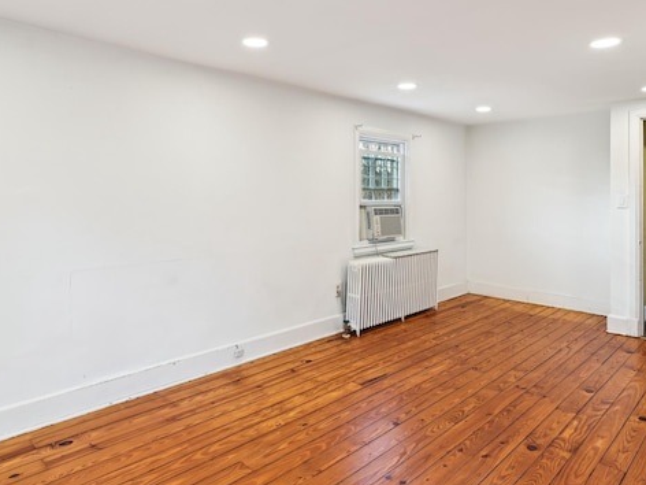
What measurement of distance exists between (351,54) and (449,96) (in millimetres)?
1729

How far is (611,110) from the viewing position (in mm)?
4848

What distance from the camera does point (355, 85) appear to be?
13.3 feet

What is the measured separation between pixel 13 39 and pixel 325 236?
9.52 ft

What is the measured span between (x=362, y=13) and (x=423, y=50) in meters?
0.78

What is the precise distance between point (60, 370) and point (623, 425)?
3.54m

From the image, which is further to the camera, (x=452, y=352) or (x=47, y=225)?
(x=452, y=352)

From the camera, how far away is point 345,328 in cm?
472

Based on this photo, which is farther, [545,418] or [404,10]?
[545,418]

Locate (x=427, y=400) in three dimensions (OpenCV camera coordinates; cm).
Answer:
(73, 110, 315)

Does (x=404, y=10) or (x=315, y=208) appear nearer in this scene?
(x=404, y=10)

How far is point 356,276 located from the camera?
4550mm

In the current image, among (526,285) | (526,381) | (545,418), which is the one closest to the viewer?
(545,418)

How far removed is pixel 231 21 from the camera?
2.55 m

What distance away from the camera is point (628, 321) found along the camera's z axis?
4.66 m

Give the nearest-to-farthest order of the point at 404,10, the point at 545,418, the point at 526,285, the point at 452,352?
1. the point at 404,10
2. the point at 545,418
3. the point at 452,352
4. the point at 526,285

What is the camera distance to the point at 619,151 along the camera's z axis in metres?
4.67

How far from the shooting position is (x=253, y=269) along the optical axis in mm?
3879

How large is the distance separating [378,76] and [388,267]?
6.73 ft

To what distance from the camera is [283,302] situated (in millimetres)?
4159

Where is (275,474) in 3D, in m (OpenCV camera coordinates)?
(-0.25, 1.19, 2.31)

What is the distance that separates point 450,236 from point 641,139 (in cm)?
244

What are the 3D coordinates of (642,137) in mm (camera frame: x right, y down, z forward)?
(3261, -1072, 4604)
